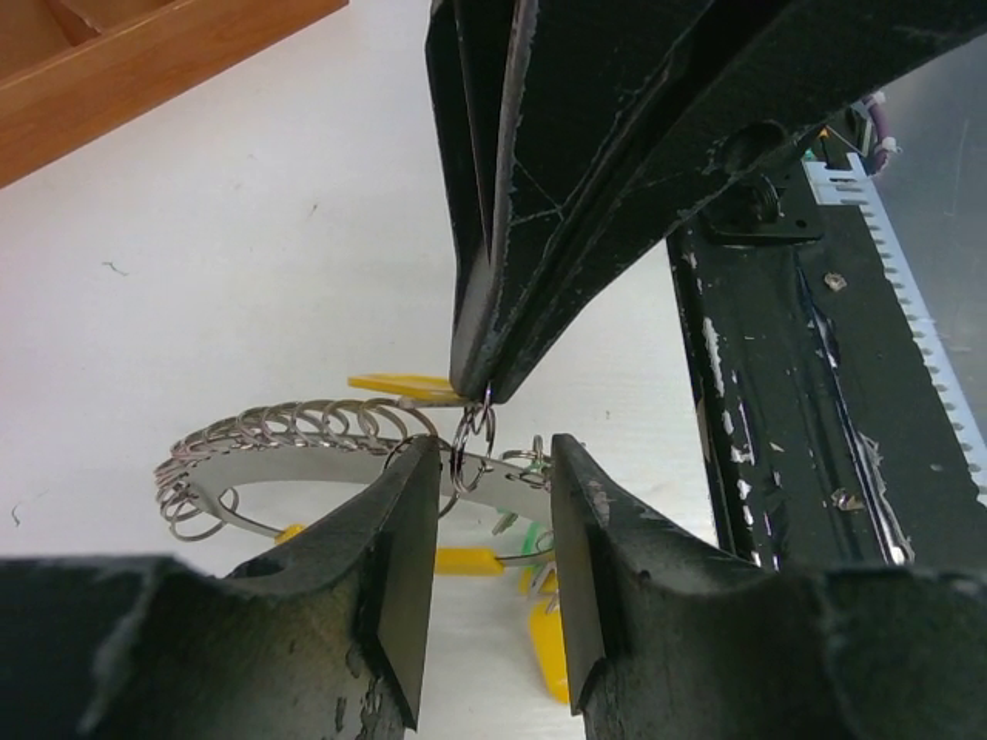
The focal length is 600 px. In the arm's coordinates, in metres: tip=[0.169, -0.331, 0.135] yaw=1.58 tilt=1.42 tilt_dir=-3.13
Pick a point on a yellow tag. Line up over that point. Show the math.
Yellow tag: at (543, 623)
Spot straight below the gripper: (493, 446)
Error right in the image ≈ 0.018 m
Error up in the image ≈ -0.026 m
Image right, in the arm's axes = (cos(yaw), sin(yaw)) = (cos(1.58), sin(1.58)) = (-0.009, 1.000)
Image up, in the arm's axes = (-sin(yaw), cos(yaw)) = (-1.000, -0.009)
Move = error right · image right + error up · image up = 0.018 · (-0.009, 1.000) + (-0.026) · (-1.000, -0.009) = (0.026, 0.018) m
New position = tip + move = (0.169, -0.331) + (0.026, 0.018) = (0.195, -0.313) m
Distance to move = √(0.026² + 0.018²) = 0.032 m
Lined up before moving (within 0.02 m)? 0.032 ≥ 0.02, so no
